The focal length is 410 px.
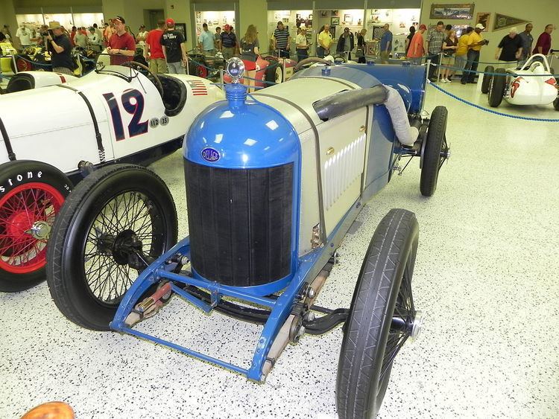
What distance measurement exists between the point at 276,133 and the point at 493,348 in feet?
5.25

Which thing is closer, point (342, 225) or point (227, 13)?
point (342, 225)

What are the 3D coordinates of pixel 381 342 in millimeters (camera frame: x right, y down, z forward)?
(353, 460, 1414)

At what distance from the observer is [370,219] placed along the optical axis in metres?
3.55

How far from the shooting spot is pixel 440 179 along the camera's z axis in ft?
14.9

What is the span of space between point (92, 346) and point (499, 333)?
2175 millimetres

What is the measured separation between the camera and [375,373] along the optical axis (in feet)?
4.63

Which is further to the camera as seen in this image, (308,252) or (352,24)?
(352,24)

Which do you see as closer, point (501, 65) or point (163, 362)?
point (163, 362)

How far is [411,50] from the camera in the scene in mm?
12016

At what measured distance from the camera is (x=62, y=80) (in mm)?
4180

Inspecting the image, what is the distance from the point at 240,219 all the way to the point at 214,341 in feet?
2.76

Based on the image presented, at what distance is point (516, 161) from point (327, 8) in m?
13.2

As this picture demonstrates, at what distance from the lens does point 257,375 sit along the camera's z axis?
1.53 meters

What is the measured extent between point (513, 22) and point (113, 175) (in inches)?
635

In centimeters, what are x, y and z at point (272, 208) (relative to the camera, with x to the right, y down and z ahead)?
(-3, 0, 171)

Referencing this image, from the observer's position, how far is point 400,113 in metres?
2.69

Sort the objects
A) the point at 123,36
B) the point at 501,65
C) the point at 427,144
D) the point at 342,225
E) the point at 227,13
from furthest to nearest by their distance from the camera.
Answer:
the point at 227,13 → the point at 501,65 → the point at 123,36 → the point at 427,144 → the point at 342,225

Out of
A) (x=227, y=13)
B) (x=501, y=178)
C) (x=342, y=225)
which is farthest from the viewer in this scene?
(x=227, y=13)

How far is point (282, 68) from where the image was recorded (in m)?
8.90

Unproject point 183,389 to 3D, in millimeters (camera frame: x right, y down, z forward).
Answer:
(-436, 821, 1867)

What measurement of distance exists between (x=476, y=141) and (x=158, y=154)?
461cm

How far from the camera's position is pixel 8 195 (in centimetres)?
233
